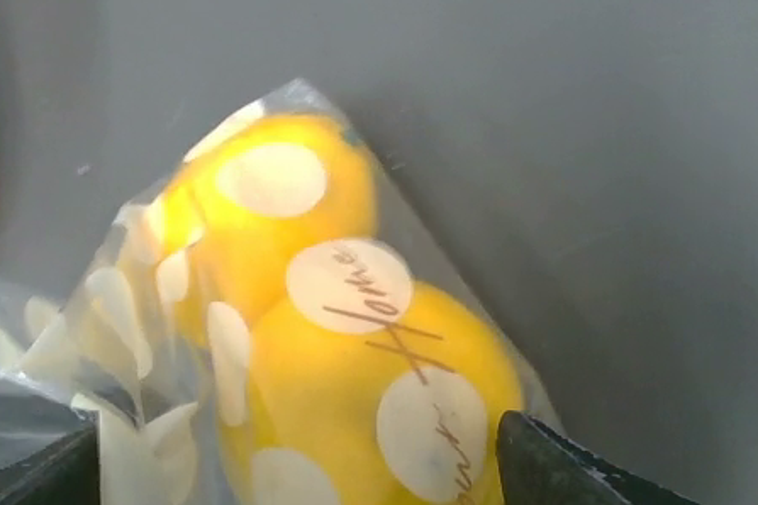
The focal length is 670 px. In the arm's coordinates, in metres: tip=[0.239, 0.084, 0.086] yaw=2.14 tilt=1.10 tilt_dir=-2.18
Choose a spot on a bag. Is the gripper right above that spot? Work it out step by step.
Bag: pixel (299, 383)
Spot straight below the gripper: (313, 424)
Error right in the picture ≈ -0.004 m
Error up in the picture ≈ 0.009 m
Picture right, in the arm's axes = (cos(yaw), sin(yaw)) = (cos(2.14), sin(2.14)) = (-0.539, 0.842)
Picture up, in the arm's axes = (-sin(yaw), cos(yaw)) = (-0.842, -0.539)
Move = error right × picture right + error up × picture up = -0.004 × (-0.539, 0.842) + 0.009 × (-0.842, -0.539) = (-0.005, -0.008) m
Target = tip + move = (0.239, 0.084) + (-0.005, -0.008) = (0.234, 0.076) m
Length of the move = √((-0.005)² + (-0.008)²) = 0.009 m
Lined up (within 0.02 m)? 0.009 < 0.02, so yes
